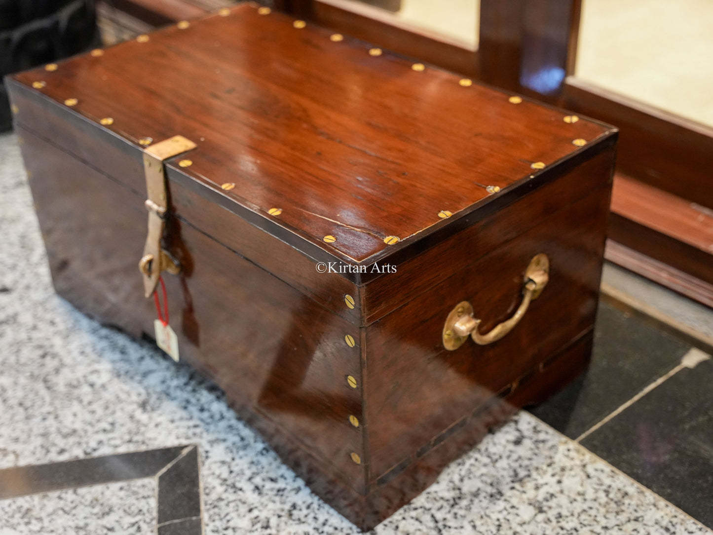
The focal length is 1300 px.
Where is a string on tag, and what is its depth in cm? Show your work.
Pixel: (165, 303)
Opposite edges: (159, 276), (164, 326)
Size in the image = √((164 - 159)² + (326 - 276)²) = 50 px
Physical size ≈ 6.2 cm
Depth = focal length · physical size / size in the image = 1300 · 6.2 / 50 = 161.2 cm
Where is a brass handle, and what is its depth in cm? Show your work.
Pixel: (471, 323)
Opposite edges: (444, 346), (548, 273)
Size in the image = √((548 - 444)² + (346 - 273)²) = 127 px
Physical size ≈ 13.9 cm
Depth = focal length · physical size / size in the image = 1300 · 13.9 / 127 = 142.3 cm
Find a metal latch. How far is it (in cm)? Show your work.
Pixel: (158, 210)
Opposite edges: (148, 296), (165, 140)
Size in the image = √((165 - 148)² + (296 - 140)²) = 157 px
Physical size ≈ 17.8 cm
Depth = focal length · physical size / size in the image = 1300 · 17.8 / 157 = 147.4 cm
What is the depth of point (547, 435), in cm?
155.2
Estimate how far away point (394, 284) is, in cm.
129.2
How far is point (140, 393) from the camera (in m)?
1.637
